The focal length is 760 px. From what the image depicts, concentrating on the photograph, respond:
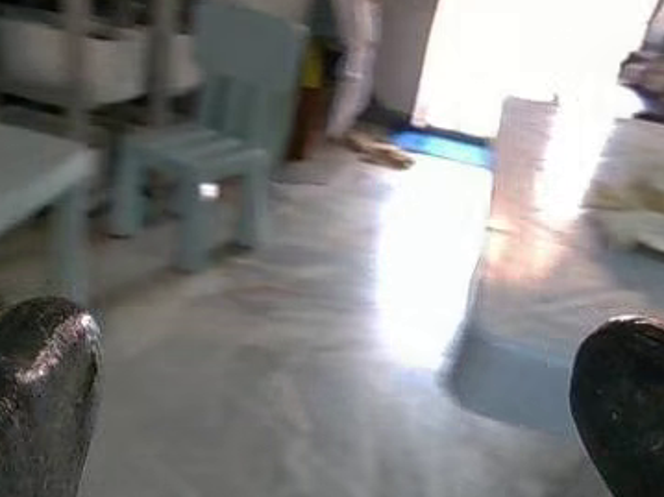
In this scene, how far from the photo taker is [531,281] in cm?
43.4

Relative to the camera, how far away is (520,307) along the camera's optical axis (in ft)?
1.301

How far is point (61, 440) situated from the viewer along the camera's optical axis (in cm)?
8.3

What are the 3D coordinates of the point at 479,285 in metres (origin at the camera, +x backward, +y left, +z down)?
(-0.414, -0.080, 0.020)

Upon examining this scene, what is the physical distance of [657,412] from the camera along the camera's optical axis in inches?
3.43

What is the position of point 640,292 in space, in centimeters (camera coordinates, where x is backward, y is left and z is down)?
(-45.1, -18.0, 2.6)

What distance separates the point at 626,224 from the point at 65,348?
49.2cm

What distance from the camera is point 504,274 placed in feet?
1.425

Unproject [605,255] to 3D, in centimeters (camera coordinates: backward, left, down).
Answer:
(-49.5, -17.6, 0.5)

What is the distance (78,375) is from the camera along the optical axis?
0.091 metres

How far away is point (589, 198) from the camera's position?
616 millimetres

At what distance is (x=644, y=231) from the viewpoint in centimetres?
51.3

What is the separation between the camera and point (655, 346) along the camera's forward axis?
0.091 metres
